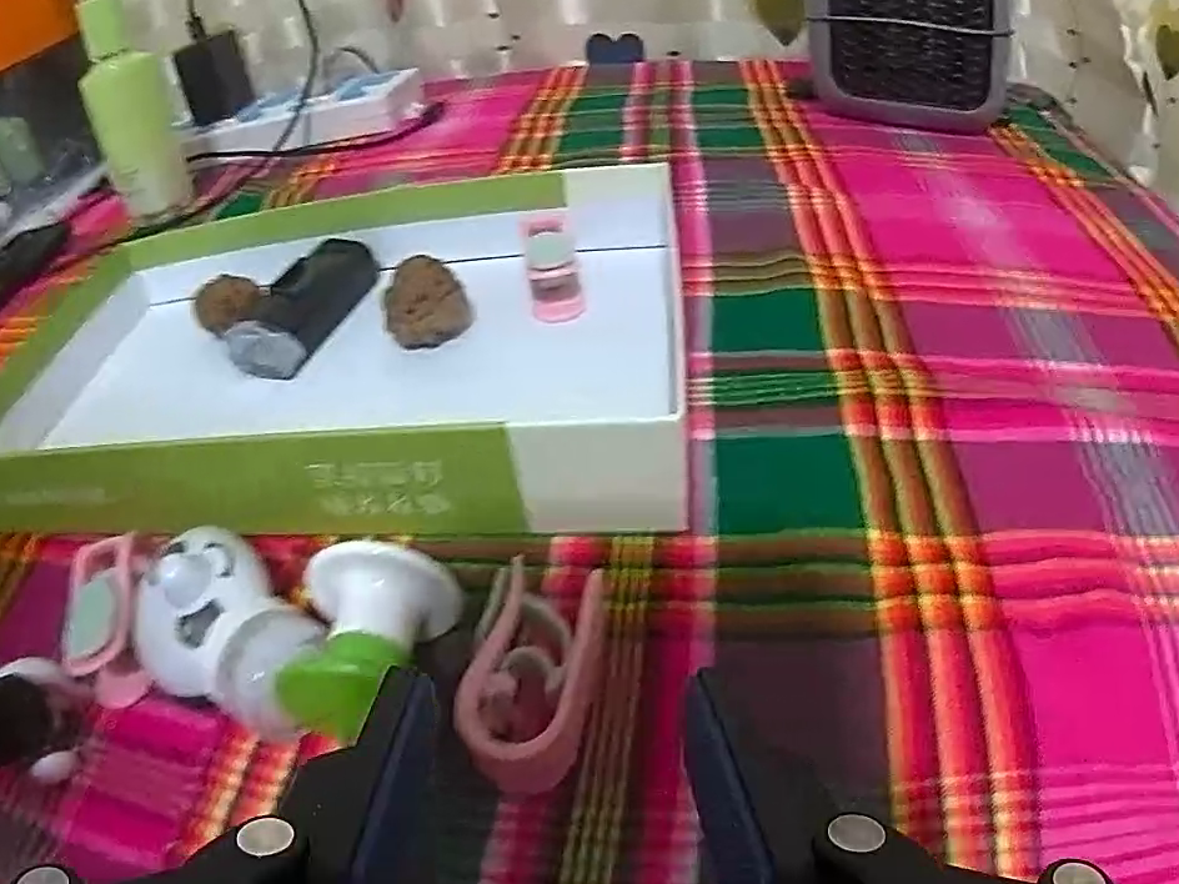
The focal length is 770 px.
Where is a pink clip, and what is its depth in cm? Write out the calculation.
Position in the image: (526, 697)
Edges: (472, 657), (594, 693)
Size in pixels = √((594 − 472)² + (693 − 657)²) = 127 px
True size ≈ 2.4 cm
Depth = focal length × true size ÷ size in pixels = 770 × 2.4 ÷ 127 = 14.6 cm
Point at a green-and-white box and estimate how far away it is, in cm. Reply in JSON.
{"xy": [123, 421], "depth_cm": 25.5}
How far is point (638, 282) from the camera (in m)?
0.265
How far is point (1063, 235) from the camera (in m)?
0.269
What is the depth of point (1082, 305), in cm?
23.1
